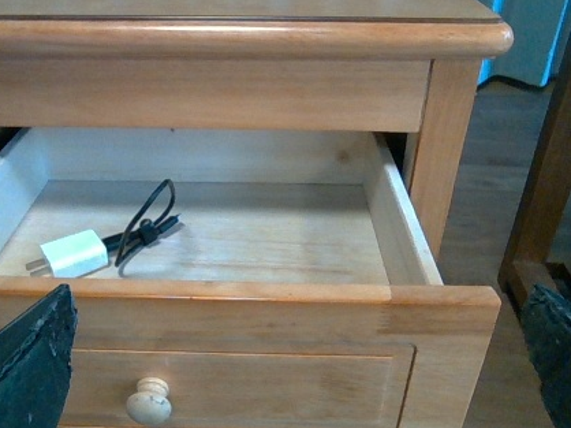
The gripper is lined up with the drawer at pixel [306, 337] once it moves 2 cm to the right and 15 cm down.
Ignoring sideways offset, the round pale knob at pixel [149, 408] is ahead of the fingertips along the gripper's pointing direction by 12 cm.
In its own frame, the gripper should go toward the round pale knob at pixel [149, 408] by 6 cm to the left and 19 cm down.
